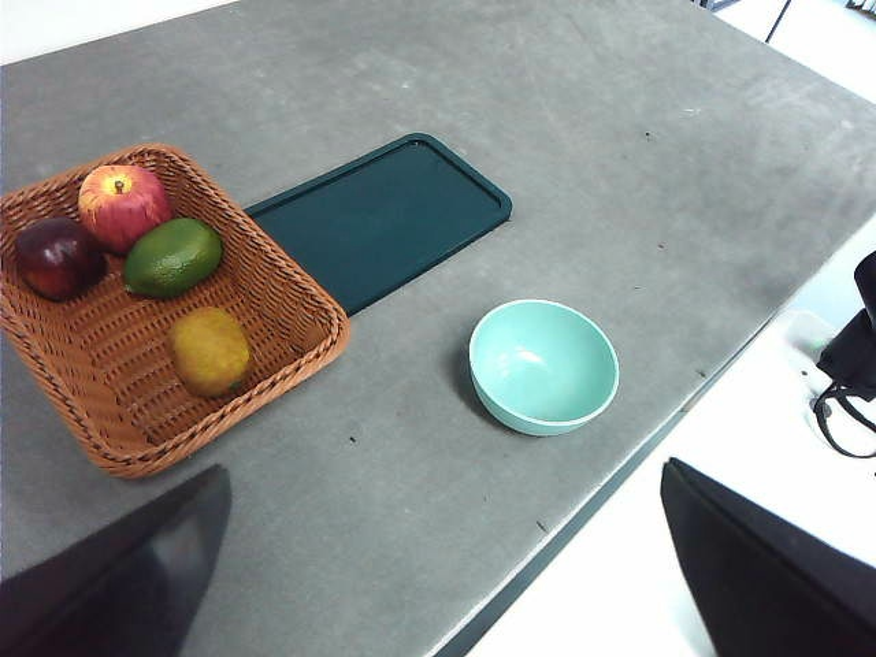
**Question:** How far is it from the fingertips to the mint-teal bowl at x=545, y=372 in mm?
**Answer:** The mint-teal bowl is 433 mm away.

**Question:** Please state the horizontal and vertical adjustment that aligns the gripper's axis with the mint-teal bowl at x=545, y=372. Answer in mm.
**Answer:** Go 84 mm right and 157 mm down.

